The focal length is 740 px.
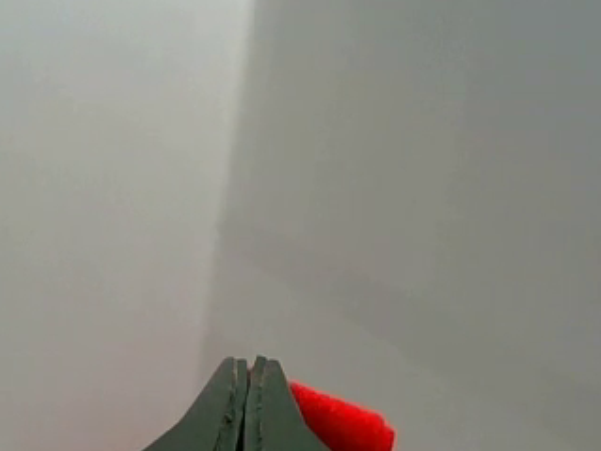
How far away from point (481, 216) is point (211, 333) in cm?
51.1

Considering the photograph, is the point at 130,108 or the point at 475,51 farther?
the point at 130,108

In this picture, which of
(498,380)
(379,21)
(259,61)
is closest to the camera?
(498,380)

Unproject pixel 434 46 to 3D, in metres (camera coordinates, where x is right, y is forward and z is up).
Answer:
(0.128, 0.727, 0.170)

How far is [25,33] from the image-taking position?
0.84 metres

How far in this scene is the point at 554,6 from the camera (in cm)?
61.9

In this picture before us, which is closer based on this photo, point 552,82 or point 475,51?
point 552,82

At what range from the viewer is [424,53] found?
736 millimetres

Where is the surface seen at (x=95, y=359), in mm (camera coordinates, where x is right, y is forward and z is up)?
(-279, 983, -182)

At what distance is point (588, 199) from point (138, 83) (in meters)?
0.57

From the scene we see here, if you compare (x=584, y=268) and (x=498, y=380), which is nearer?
(x=584, y=268)

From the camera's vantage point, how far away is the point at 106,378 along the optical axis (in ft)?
3.28

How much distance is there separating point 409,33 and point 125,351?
56.5 centimetres

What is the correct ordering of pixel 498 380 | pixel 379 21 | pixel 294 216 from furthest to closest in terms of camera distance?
pixel 294 216, pixel 379 21, pixel 498 380

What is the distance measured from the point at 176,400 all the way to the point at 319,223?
0.39 metres

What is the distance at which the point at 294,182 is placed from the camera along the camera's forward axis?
2.969 ft

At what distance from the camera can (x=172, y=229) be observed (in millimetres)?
1001

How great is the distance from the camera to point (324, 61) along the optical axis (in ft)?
2.84

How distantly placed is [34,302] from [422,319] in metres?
0.50

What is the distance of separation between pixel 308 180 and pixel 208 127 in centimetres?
18.8

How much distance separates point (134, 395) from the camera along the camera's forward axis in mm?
1032

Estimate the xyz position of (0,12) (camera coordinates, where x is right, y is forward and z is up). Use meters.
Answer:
(-0.330, 0.824, 0.233)

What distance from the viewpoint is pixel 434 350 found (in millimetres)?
708
